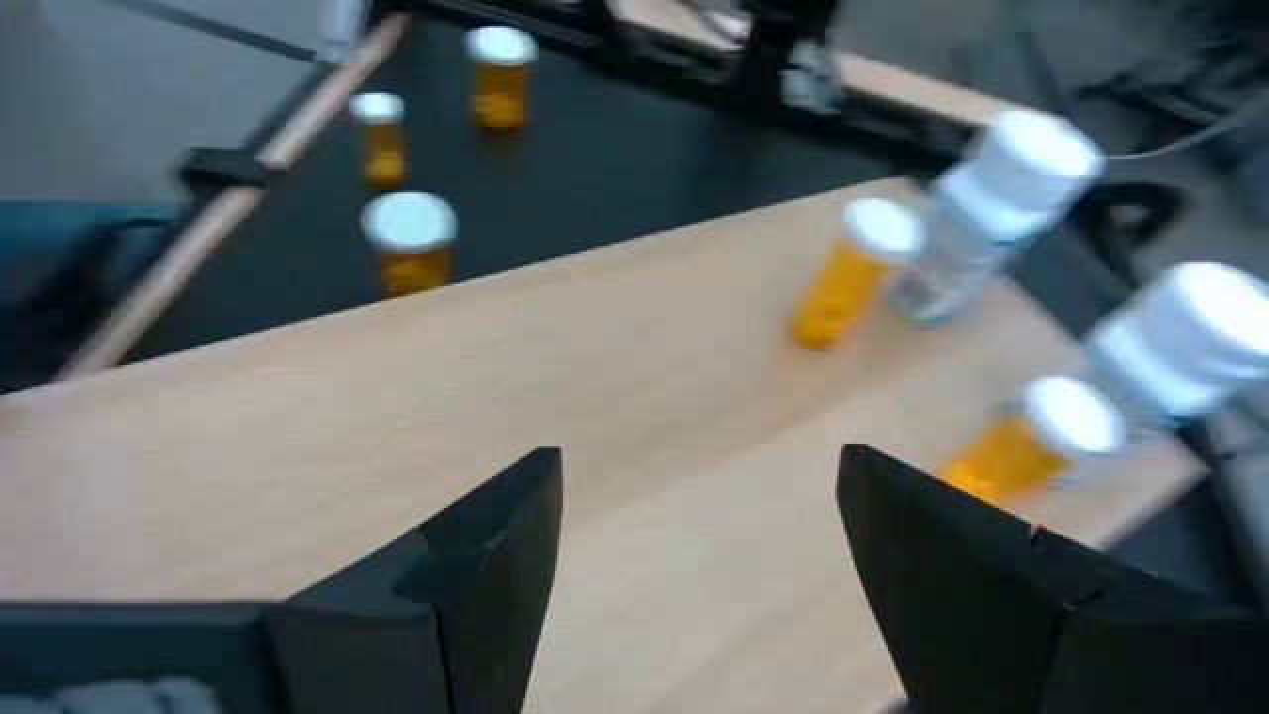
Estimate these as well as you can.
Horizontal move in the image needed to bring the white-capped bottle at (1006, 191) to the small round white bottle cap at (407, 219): left.
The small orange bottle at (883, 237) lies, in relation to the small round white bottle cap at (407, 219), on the right side of it in the image.
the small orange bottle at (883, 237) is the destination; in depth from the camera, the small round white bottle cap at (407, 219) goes closer
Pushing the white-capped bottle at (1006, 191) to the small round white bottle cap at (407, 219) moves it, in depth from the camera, farther
